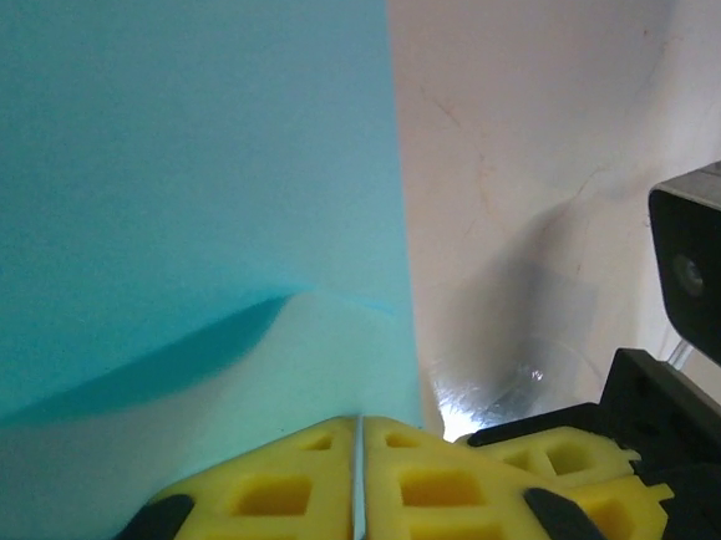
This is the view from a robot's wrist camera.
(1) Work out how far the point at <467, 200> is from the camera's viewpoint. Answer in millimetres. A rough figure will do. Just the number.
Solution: 100
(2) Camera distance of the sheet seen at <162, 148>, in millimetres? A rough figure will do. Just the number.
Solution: 51
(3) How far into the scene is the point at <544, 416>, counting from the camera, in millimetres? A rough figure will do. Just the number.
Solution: 136
